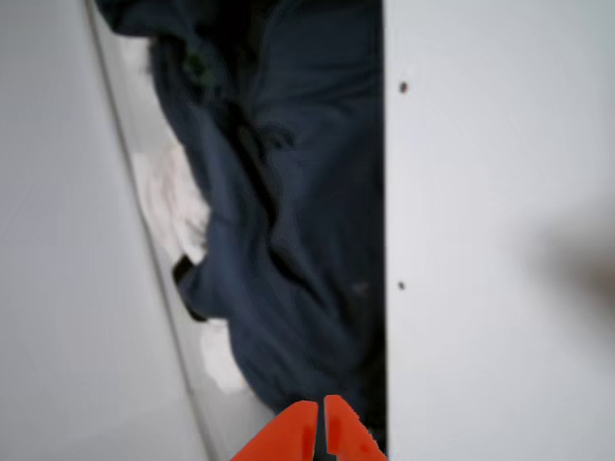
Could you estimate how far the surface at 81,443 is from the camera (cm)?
132.6

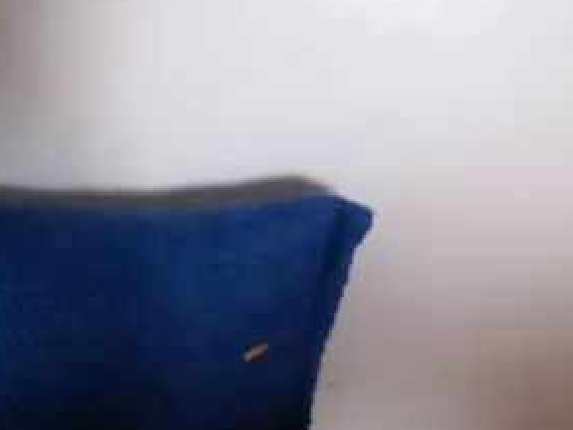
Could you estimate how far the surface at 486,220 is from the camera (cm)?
9.0

